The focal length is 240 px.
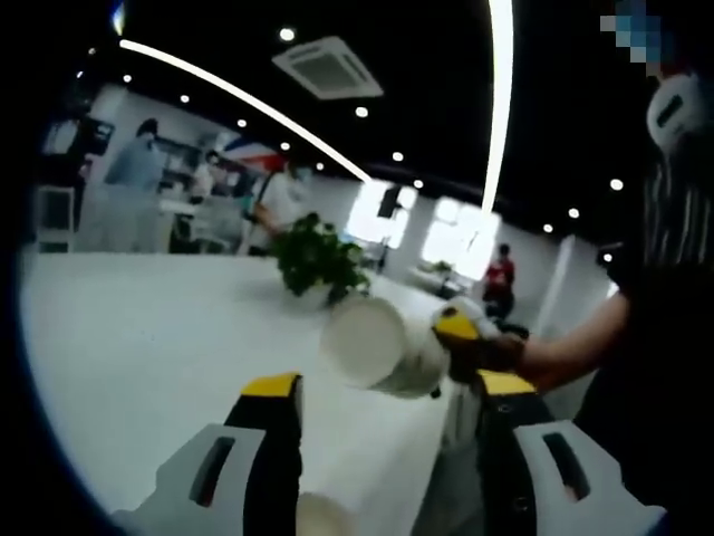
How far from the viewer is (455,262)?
198.39 inches

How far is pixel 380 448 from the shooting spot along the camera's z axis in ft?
1.067

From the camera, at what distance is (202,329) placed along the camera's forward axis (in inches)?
17.26

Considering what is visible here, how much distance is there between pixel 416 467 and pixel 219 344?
1.538ft

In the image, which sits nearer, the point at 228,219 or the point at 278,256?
the point at 278,256

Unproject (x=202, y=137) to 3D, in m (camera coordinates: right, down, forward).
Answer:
(-3.594, -2.748, 3.160)

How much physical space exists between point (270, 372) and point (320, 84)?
2.649m

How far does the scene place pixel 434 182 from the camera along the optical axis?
4.841 m

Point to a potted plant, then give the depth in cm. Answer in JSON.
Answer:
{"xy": [319, 257], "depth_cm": 73.2}

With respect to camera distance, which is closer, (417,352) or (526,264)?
(417,352)

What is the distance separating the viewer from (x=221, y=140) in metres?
3.592

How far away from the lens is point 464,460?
0.294 m

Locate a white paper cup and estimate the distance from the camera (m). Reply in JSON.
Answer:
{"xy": [376, 345], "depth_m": 0.122}

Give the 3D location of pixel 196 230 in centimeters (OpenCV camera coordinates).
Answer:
(-195.7, -46.7, 193.8)

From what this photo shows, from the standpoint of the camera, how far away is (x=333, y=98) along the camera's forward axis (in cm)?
213.7

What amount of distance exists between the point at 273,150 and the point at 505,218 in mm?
5759

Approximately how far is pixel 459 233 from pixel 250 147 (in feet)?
17.086

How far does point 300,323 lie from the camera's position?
700 millimetres

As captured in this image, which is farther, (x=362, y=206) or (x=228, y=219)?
(x=362, y=206)

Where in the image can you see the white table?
(134, 370)
